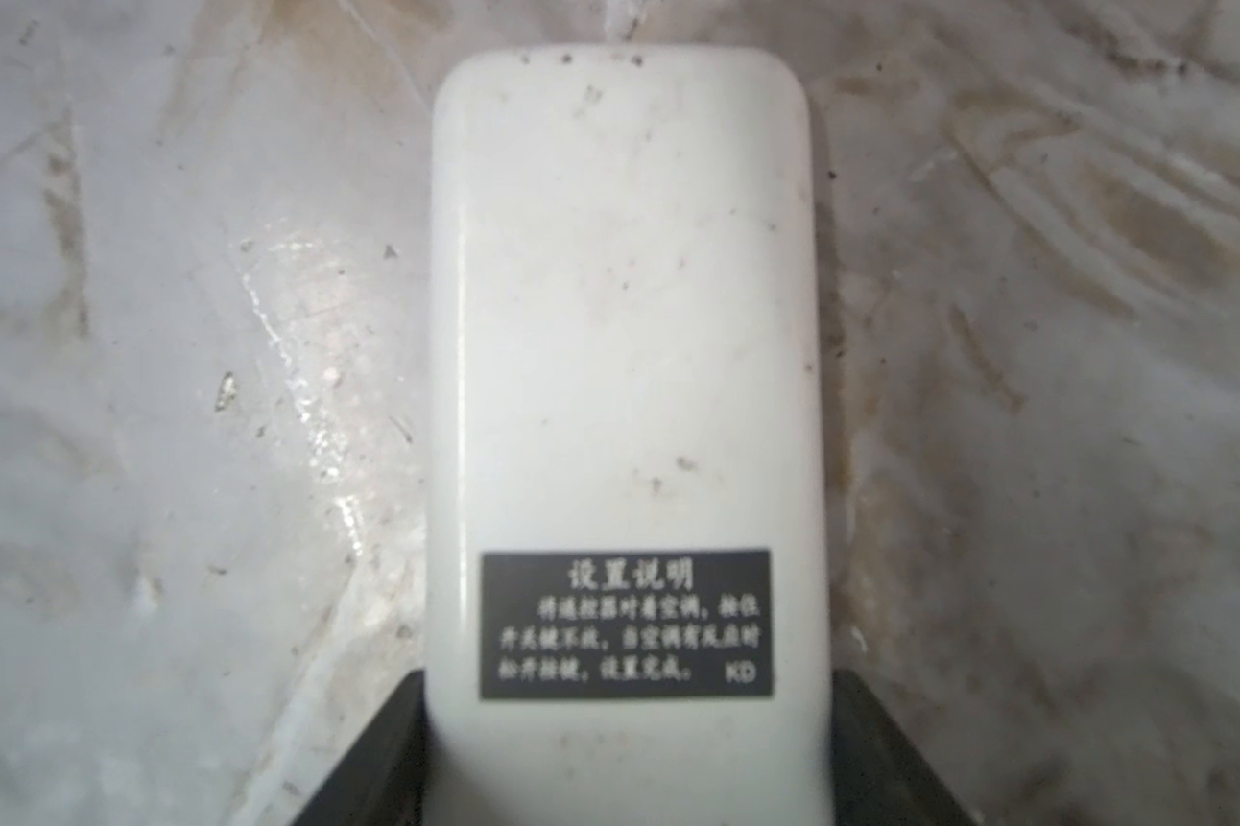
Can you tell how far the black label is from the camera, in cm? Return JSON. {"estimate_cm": 8.2}
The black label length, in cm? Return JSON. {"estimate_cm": 3.6}
